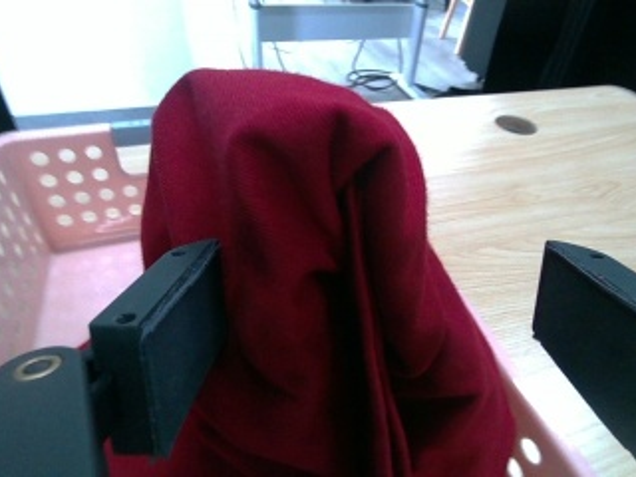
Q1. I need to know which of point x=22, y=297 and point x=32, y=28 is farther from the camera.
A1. Point x=32, y=28.

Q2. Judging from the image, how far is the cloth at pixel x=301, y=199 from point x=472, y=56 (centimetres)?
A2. Approximately 248.0 centimetres.

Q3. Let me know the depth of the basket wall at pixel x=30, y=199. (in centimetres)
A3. Approximately 29.3 centimetres.

